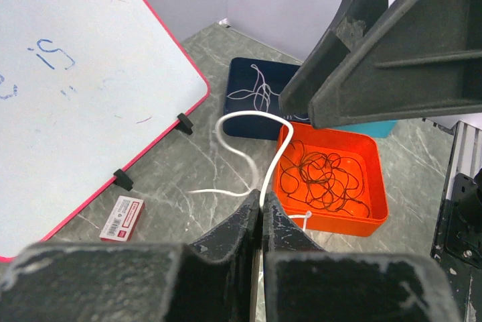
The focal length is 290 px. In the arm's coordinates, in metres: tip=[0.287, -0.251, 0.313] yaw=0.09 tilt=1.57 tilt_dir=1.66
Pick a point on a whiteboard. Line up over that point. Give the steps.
Whiteboard: pixel (98, 80)
Going straight down, the gripper lands at: (237, 318)
Error right in the image: about -0.252 m
Error up in the image: about 0.298 m
Image right, in the arm's axes = (cos(yaw), sin(yaw)) = (cos(0.09), sin(0.09)) = (0.996, 0.090)
Image up, in the arm's axes = (-sin(yaw), cos(yaw)) = (-0.090, 0.996)
Move = error right * image right + error up * image up = -0.252 * (0.996, 0.090) + 0.298 * (-0.090, 0.996) = (-0.278, 0.274) m
Goal = tip + move = (0.287, -0.251) + (-0.278, 0.274) = (0.009, 0.023) m
Distance to move = sqrt((-0.278)^2 + 0.274^2) = 0.390 m
Lined up before moving (within 0.02 m)? 0.390 >= 0.02, so no
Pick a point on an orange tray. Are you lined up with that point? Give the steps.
Orange tray: pixel (356, 221)
Going straight down, the gripper lands at: (237, 318)
Error right in the image: about 0.168 m
Error up in the image: about 0.132 m
Image right, in the arm's axes = (cos(yaw), sin(yaw)) = (cos(0.09), sin(0.09)) = (0.996, 0.090)
Image up, in the arm's axes = (-sin(yaw), cos(yaw)) = (-0.090, 0.996)
Move = error right * image right + error up * image up = 0.168 * (0.996, 0.090) + 0.132 * (-0.090, 0.996) = (0.155, 0.147) m
Goal = tip + move = (0.287, -0.251) + (0.155, 0.147) = (0.442, -0.104) m
Distance to move = sqrt(0.155^2 + 0.147^2) = 0.214 m
Lined up (within 0.02 m)? 0.214 >= 0.02, so no
